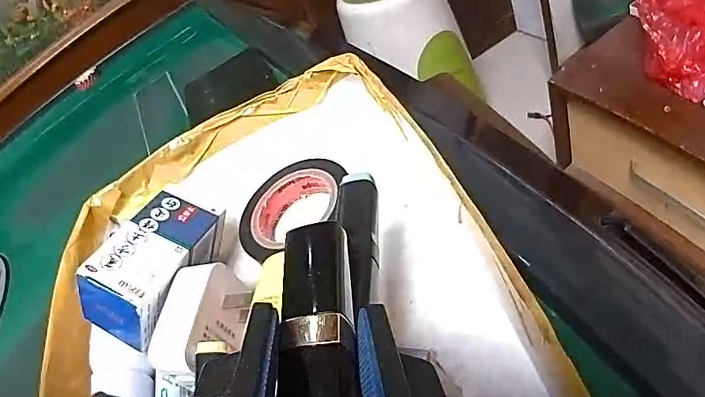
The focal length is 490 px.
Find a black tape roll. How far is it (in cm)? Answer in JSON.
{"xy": [301, 180], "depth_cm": 24.5}
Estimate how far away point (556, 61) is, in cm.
123.1
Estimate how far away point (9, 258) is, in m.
0.383
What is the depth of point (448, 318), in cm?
16.9
